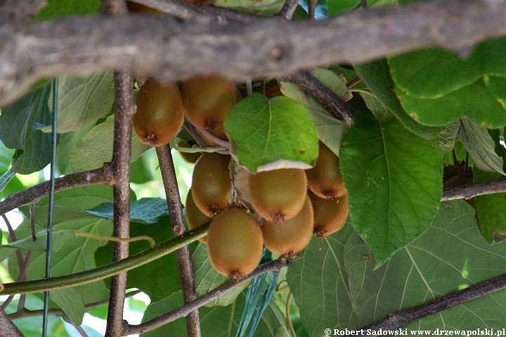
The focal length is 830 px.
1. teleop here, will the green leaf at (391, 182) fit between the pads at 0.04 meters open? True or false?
false
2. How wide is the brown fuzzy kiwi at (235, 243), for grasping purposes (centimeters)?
The brown fuzzy kiwi at (235, 243): about 4.7 centimeters.
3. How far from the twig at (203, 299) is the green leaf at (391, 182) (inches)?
Estimated: 9.9 inches.
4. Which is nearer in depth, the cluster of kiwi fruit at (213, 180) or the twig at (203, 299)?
I'd say the cluster of kiwi fruit.
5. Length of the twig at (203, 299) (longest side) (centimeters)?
It's about 18.8 centimeters long.
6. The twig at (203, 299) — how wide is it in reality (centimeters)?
0.9 centimeters, roughly.
